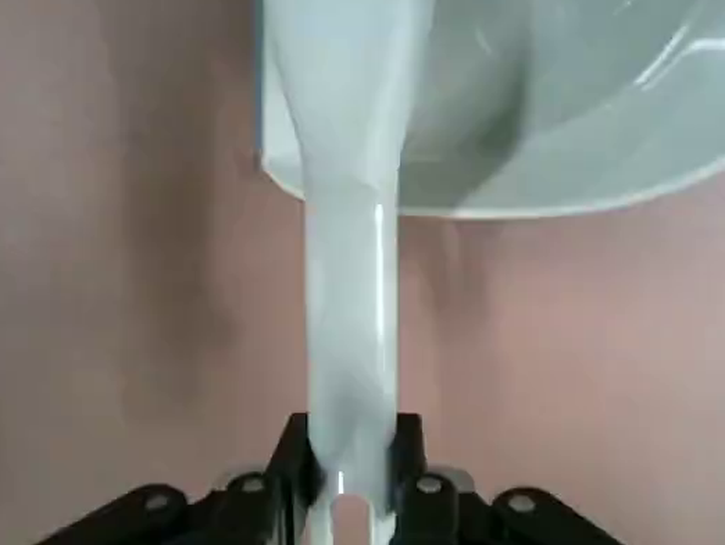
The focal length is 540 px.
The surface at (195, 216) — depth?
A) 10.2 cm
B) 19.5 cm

B

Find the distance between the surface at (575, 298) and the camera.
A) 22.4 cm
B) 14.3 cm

A

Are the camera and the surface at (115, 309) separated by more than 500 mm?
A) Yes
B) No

B

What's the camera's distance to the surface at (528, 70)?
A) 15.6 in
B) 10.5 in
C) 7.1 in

C

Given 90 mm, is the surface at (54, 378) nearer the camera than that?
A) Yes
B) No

B

